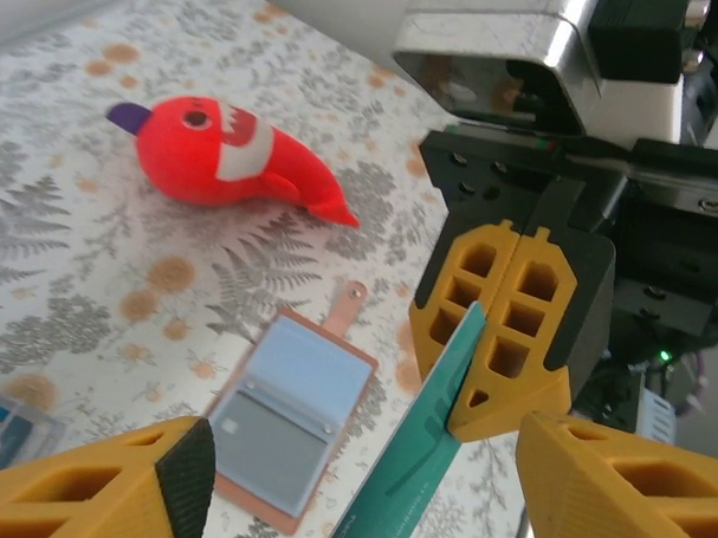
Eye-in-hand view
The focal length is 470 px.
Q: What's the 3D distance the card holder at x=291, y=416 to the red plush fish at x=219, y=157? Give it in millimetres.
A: 229 millimetres.
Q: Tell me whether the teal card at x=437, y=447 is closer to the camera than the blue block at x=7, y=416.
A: Yep.
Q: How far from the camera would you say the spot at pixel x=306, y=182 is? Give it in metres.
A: 0.463 metres.
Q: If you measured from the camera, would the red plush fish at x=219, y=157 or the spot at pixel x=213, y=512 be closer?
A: The spot at pixel x=213, y=512.
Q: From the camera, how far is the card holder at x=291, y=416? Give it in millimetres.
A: 376 millimetres.
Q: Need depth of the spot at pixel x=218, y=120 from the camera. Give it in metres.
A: 0.417 metres.
